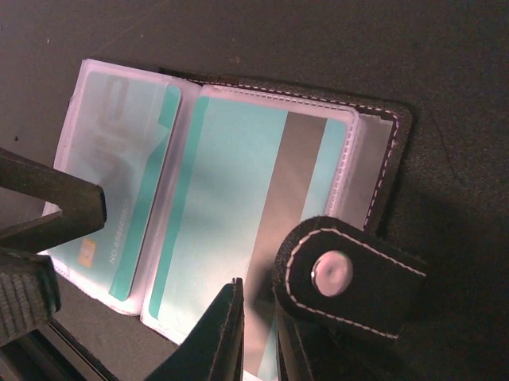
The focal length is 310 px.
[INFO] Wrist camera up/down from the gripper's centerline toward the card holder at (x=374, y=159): up
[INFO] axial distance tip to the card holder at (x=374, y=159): 1.2 centimeters
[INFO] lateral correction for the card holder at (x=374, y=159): right
